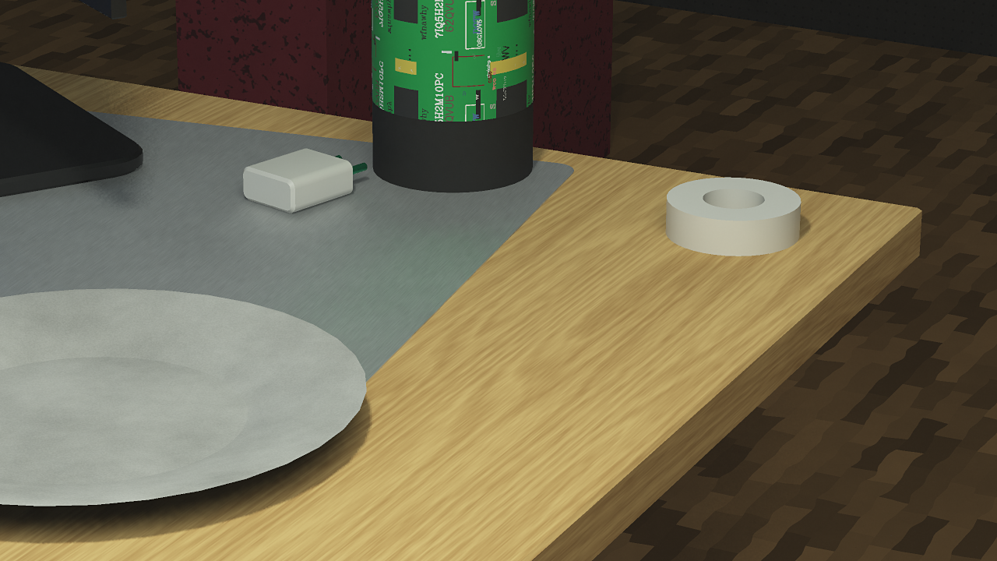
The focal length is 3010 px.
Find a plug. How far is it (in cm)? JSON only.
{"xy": [299, 180], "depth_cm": 158.1}
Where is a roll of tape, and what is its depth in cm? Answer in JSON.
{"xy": [733, 216], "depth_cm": 152.9}
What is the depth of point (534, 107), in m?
3.61
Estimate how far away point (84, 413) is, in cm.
132.1
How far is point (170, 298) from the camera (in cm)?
141.8
